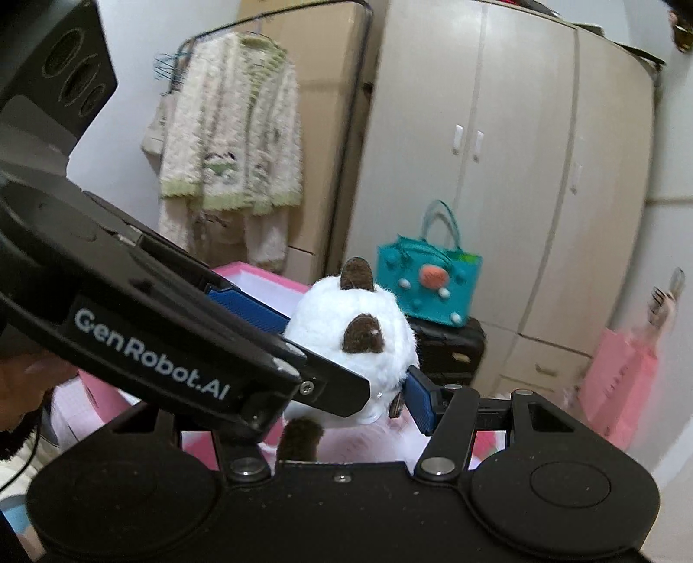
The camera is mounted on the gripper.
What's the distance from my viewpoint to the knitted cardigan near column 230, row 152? roughly 93.4 cm
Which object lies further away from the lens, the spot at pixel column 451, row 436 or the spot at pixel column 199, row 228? the spot at pixel column 199, row 228
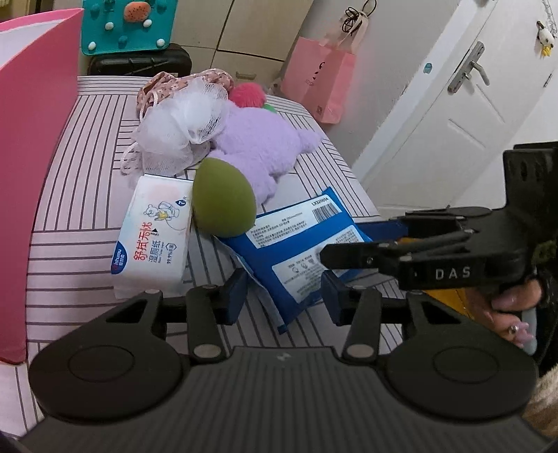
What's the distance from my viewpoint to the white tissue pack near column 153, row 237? roughly 13.8 cm
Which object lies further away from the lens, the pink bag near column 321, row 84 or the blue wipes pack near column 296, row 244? the pink bag
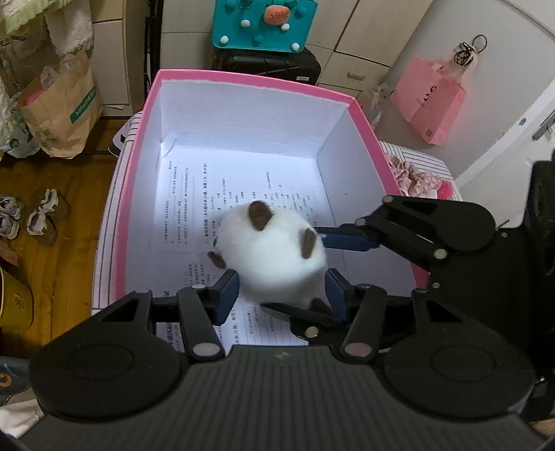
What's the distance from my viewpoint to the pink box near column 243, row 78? roughly 22.1 cm
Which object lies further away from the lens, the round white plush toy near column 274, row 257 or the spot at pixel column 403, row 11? the spot at pixel column 403, row 11
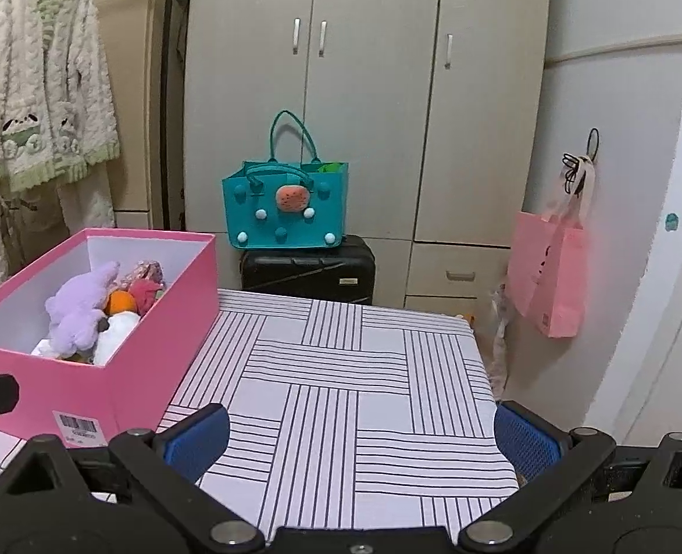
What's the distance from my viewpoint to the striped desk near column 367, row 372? roughly 48.0 cm
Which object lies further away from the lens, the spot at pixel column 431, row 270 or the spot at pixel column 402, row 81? the spot at pixel column 431, row 270
